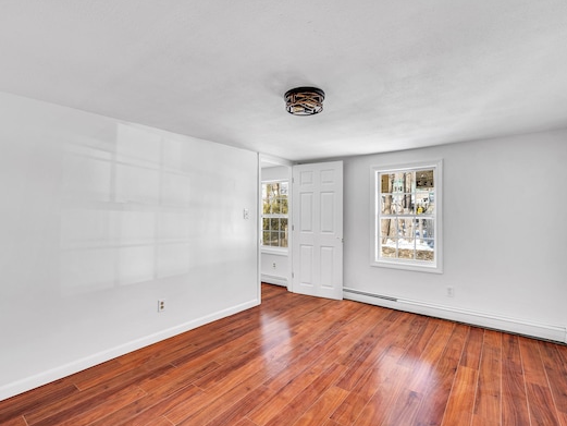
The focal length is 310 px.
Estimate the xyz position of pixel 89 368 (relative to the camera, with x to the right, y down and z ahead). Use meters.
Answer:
(-1.72, 1.38, 2.62)

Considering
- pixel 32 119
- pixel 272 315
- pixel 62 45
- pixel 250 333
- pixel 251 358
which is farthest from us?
pixel 272 315

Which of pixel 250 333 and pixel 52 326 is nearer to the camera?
pixel 52 326

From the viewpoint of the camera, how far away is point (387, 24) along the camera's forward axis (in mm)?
1491

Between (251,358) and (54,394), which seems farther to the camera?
(251,358)

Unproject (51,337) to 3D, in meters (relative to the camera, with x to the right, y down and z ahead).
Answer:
(-1.90, 1.02, 2.41)

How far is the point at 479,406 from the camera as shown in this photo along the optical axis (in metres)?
2.22

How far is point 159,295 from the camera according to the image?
3.23 metres

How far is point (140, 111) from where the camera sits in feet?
8.84

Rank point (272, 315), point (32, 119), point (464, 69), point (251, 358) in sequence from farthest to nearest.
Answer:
point (272, 315), point (251, 358), point (32, 119), point (464, 69)

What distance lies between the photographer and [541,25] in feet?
5.03

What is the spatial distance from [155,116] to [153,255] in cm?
142

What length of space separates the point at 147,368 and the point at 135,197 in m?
1.61

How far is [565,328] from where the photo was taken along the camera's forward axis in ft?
11.2

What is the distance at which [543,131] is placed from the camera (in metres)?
3.51

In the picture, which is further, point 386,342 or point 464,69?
point 386,342

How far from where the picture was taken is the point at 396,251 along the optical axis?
4624 mm

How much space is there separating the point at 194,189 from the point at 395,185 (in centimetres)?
292

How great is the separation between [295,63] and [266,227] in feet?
15.3

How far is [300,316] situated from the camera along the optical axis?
4.08 m

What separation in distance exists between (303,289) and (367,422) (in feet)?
10.5

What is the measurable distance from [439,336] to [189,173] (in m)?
3.40

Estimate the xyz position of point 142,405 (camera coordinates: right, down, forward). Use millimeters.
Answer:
(-1019, 1384, 2136)
